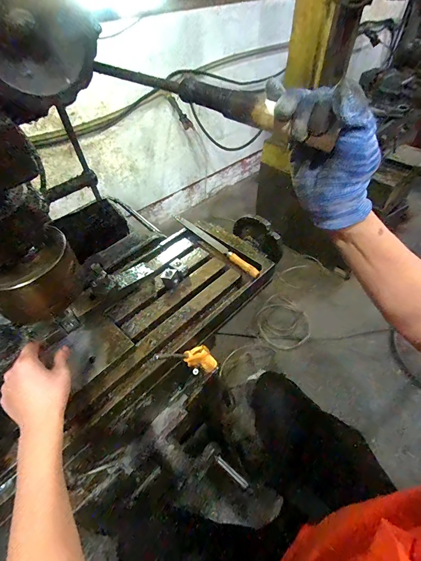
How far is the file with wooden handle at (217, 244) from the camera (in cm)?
66.2
